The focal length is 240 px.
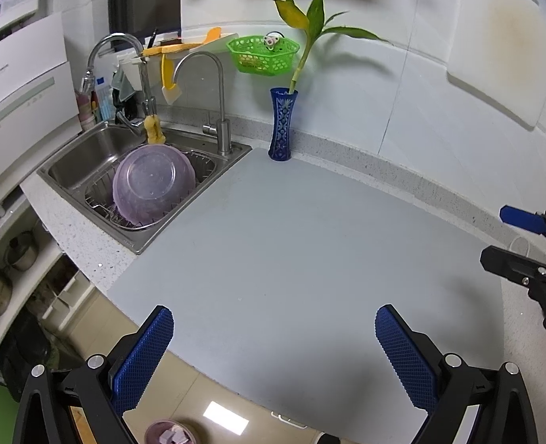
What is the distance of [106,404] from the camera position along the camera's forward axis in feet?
0.138

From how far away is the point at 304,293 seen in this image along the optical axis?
34.9cm

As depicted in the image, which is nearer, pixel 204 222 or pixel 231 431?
pixel 204 222

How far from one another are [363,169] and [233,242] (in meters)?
0.369

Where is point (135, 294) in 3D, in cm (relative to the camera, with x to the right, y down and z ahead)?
(-21.5, 10.9, 32.5)

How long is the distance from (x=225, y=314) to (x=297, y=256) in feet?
0.494

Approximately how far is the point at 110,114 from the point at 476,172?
1275 mm

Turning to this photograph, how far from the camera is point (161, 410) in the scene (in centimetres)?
76.7

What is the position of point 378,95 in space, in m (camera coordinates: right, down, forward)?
(0.224, -0.277, 0.442)

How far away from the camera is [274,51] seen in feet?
1.529

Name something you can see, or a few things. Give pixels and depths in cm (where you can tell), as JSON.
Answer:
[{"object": "grey mat", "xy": [292, 250], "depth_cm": 40.4}, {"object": "blue vase", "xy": [281, 127], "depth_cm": 52.9}, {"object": "green basket", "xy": [262, 54]}, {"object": "upturned purple bowl", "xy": [153, 189], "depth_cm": 46.4}, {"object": "small pink translucent bin", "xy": [171, 443]}, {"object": "steel sink", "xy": [74, 171], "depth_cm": 72.2}]

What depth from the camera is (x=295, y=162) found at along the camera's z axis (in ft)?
1.944

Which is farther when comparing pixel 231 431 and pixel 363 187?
pixel 231 431

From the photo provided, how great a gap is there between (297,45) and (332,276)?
0.464 meters

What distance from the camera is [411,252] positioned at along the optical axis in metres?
0.414

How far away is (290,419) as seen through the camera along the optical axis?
227 mm

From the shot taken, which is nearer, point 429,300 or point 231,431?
point 429,300

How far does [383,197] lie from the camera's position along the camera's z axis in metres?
0.523
